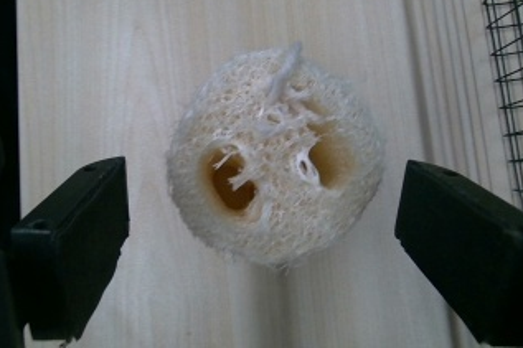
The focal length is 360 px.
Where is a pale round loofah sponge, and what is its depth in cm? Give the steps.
Pixel: (274, 155)
Opposite edges: (205, 243), (339, 80)
Size in the image = √((339 - 205)² + (243 - 80)²) = 211 px
Physical size ≈ 6.0 cm
Distance from the camera = focal length × physical size / size in the image = 360 × 6.0 / 211 = 10.2 cm
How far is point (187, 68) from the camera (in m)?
0.190
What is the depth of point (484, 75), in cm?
17.6
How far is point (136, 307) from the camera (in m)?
0.180
